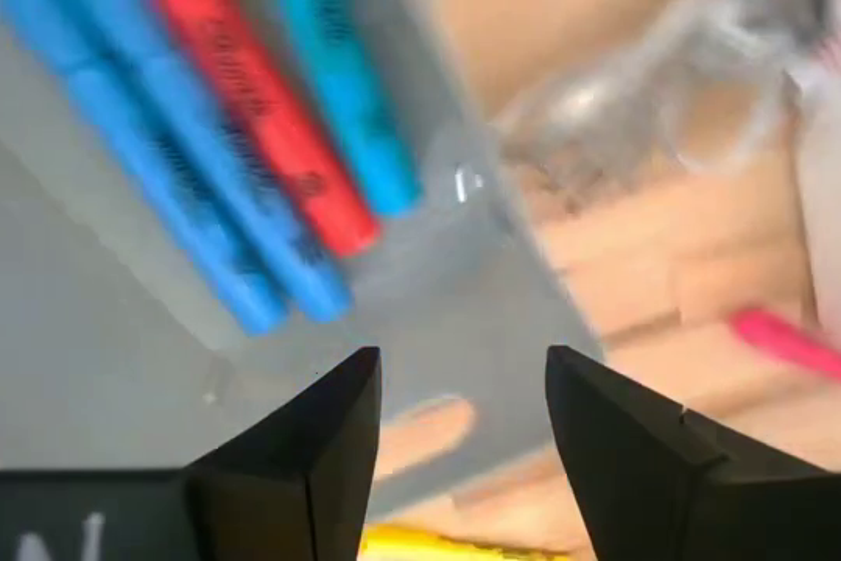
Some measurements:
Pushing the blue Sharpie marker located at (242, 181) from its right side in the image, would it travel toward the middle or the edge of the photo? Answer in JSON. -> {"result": "the edge"}
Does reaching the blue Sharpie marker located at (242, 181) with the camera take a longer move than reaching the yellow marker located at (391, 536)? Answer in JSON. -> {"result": "no"}
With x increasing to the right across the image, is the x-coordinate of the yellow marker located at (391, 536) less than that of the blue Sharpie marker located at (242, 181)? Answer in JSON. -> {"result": "no"}
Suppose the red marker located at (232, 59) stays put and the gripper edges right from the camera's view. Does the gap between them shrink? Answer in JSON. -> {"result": "no"}
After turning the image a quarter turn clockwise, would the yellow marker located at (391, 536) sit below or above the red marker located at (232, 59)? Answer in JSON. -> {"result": "below"}
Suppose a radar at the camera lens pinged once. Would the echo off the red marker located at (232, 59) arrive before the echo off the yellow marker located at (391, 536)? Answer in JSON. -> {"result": "yes"}
